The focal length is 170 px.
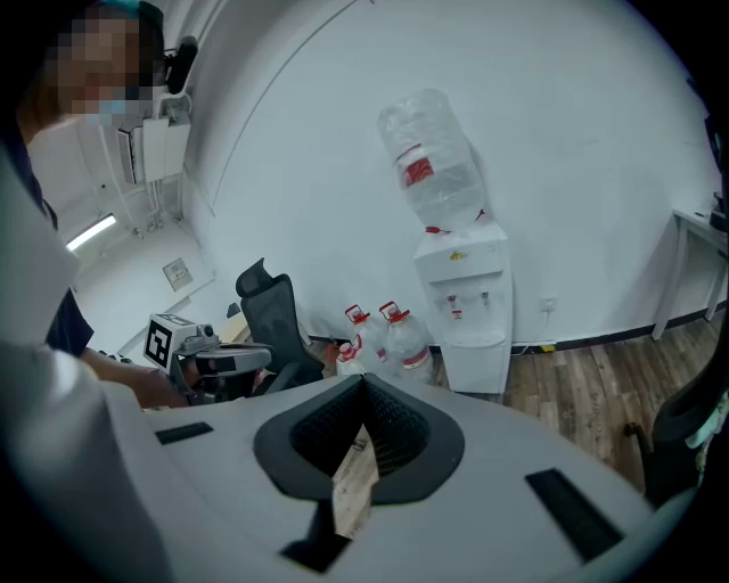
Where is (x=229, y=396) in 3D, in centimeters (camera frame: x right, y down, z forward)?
(-20.9, 16.6, 20.0)

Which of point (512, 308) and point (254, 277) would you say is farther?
point (254, 277)

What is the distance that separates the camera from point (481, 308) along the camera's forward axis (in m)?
0.544

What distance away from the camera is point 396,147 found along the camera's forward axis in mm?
448

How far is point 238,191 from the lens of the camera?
1.259m

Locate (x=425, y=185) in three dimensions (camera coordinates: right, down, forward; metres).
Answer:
(0.184, -0.317, 0.454)

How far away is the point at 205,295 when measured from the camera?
2.789 m

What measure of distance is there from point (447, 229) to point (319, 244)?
856 mm

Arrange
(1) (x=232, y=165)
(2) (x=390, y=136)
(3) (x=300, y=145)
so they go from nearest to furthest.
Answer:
(2) (x=390, y=136) → (3) (x=300, y=145) → (1) (x=232, y=165)

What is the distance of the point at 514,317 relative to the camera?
0.745 meters

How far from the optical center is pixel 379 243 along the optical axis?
92.2 cm

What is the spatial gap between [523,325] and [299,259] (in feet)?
5.207

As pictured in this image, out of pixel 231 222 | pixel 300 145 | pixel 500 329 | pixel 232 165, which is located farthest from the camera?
pixel 231 222

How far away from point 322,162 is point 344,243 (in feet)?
1.596

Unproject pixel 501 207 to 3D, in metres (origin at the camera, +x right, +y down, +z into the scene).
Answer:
(0.568, -0.341, 0.557)

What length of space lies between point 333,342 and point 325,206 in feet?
4.301

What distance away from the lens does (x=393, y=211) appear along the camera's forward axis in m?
0.793

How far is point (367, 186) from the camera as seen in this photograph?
783 mm

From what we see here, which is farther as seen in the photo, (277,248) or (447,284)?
(277,248)

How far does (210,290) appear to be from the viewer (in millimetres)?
2874

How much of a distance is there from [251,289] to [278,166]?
2.766 feet

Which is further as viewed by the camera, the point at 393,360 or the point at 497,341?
the point at 393,360

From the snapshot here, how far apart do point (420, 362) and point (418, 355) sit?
6.0 centimetres
